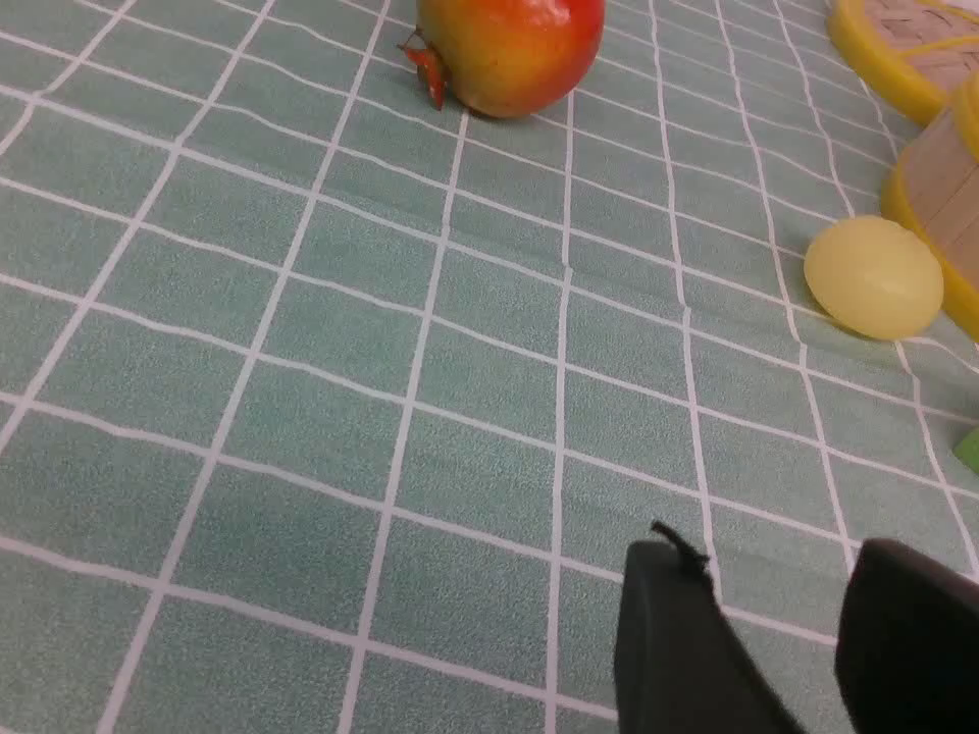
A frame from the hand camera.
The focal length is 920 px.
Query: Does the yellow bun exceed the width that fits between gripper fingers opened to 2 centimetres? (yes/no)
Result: yes
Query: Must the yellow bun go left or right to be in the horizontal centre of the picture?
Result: left
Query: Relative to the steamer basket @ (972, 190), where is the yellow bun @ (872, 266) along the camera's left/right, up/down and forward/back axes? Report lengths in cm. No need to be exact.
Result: left 6 centimetres, down 4 centimetres, back 4 centimetres
